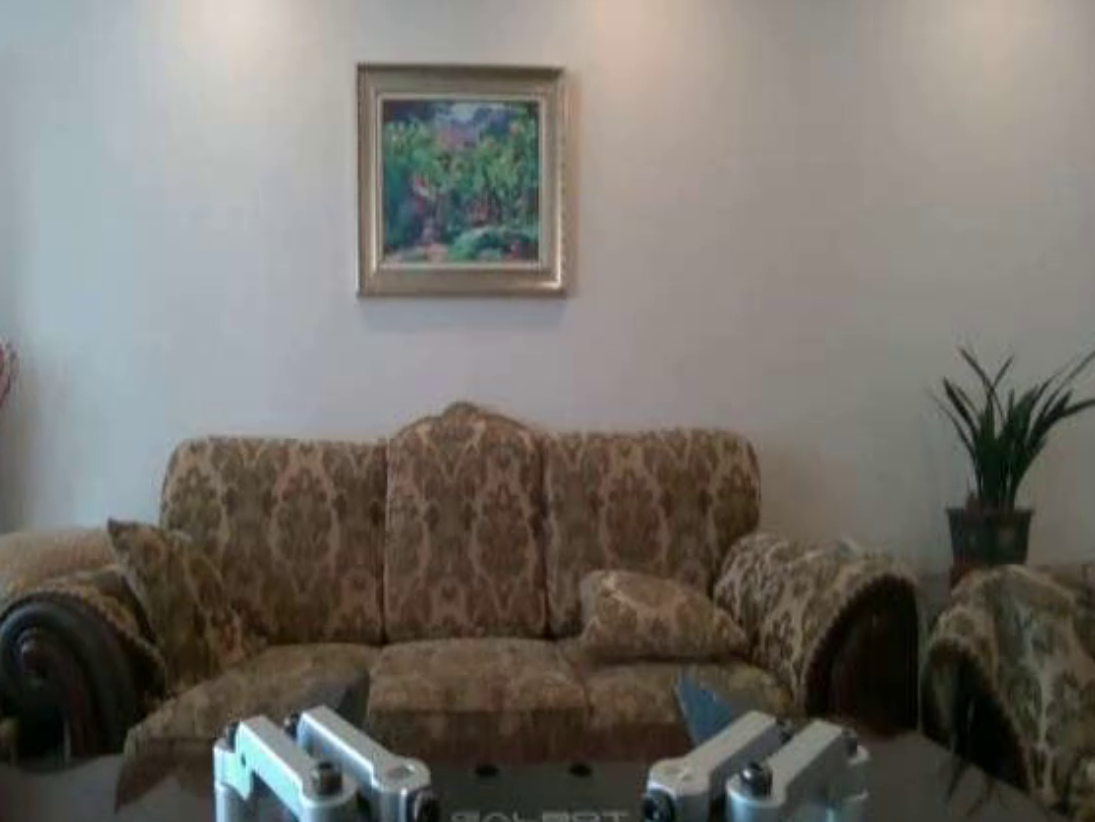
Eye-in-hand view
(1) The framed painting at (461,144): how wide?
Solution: Approx. 78.9 centimeters
